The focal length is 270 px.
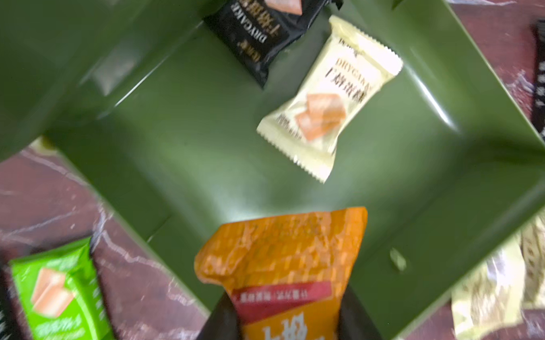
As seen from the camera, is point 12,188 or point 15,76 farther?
point 12,188

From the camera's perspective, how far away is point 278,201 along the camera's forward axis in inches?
7.66

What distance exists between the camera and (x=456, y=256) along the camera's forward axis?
0.137 metres

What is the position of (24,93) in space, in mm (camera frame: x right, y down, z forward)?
(-81, -24, 91)

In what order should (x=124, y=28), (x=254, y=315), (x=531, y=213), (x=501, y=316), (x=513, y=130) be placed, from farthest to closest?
1. (x=501, y=316)
2. (x=513, y=130)
3. (x=531, y=213)
4. (x=124, y=28)
5. (x=254, y=315)

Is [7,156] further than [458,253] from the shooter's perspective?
No

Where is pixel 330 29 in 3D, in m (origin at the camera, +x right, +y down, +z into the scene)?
(0.039, -0.087, 0.170)

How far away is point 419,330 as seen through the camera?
214 millimetres

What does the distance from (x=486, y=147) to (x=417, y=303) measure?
0.360 ft

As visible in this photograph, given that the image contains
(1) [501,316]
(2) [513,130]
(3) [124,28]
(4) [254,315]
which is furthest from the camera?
(1) [501,316]

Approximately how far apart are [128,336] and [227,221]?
11.3 centimetres

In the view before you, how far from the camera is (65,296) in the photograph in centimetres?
19.6

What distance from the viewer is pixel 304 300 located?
8.1 cm

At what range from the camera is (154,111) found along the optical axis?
183 millimetres

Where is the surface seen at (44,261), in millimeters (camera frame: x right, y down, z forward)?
(-150, 56, 194)

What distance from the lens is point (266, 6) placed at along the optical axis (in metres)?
0.153

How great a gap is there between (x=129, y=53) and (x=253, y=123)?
0.081 meters

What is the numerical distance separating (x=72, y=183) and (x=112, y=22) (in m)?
0.147

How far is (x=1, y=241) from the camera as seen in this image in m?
0.209

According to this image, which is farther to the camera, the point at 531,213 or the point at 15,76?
the point at 531,213

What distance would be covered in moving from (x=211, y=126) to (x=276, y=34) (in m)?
0.071

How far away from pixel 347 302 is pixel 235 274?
0.034m

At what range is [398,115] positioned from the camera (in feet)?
0.592
